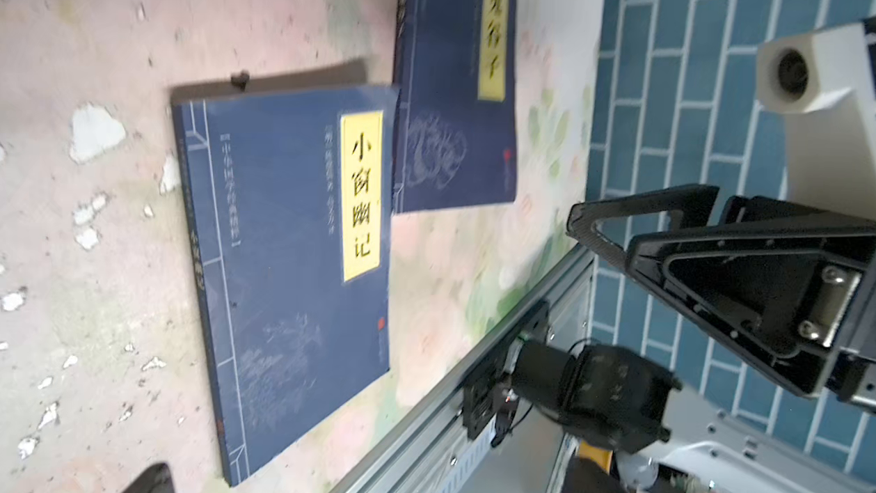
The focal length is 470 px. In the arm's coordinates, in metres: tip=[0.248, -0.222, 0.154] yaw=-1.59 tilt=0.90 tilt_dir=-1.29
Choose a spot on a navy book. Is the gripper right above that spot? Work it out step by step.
Navy book: at (456, 161)
Going straight down, the gripper lands at: (91, 284)
Gap right in the image ≈ 0.246 m
Gap up in the image ≈ 0.016 m
Image right, in the arm's axes = (cos(yaw), sin(yaw)) = (cos(-1.59), sin(-1.59)) = (-0.019, -1.000)
Image up, in the arm's axes = (-sin(yaw), cos(yaw)) = (1.000, -0.019)
Move = gap right × image right + gap up × image up = 0.246 × (-0.019, -1.000) + 0.016 × (1.000, -0.019) = (0.011, -0.246) m
Goal = tip + move = (0.248, -0.222) + (0.011, -0.246) = (0.259, -0.468) m
Distance to move = √(0.011² + (-0.246)²) = 0.246 m
Lined up (within 0.02 m)? 0.246 ≥ 0.02, so no
